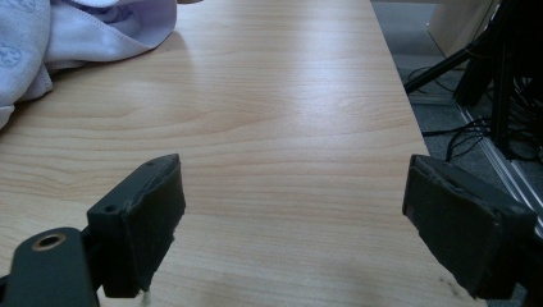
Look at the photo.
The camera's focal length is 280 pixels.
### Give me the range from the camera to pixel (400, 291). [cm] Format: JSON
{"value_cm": 10.9}

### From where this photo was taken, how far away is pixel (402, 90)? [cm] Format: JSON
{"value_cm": 21.2}

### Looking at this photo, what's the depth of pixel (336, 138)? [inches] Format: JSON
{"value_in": 6.9}

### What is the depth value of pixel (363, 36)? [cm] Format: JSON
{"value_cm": 28.7}

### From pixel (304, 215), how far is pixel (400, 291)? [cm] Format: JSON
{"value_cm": 5.0}

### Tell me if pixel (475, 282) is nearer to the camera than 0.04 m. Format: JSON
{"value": false}

